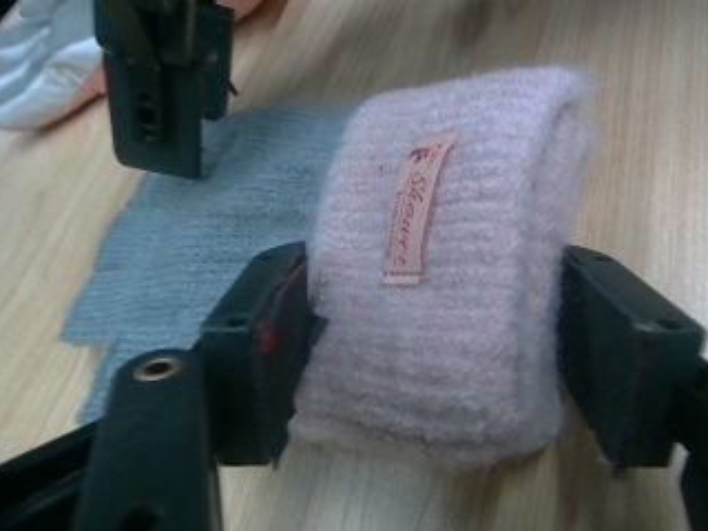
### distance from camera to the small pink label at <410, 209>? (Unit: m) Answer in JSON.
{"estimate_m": 0.092}

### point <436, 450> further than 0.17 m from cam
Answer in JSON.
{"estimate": false}

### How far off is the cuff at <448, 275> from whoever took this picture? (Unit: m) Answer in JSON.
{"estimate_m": 0.097}

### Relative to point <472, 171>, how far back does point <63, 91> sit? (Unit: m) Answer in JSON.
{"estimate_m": 0.165}

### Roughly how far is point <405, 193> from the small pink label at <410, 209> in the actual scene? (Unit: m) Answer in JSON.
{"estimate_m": 0.004}

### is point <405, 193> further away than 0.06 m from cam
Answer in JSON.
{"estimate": true}

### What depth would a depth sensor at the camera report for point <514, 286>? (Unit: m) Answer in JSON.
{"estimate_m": 0.079}

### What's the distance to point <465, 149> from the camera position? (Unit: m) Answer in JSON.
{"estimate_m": 0.091}

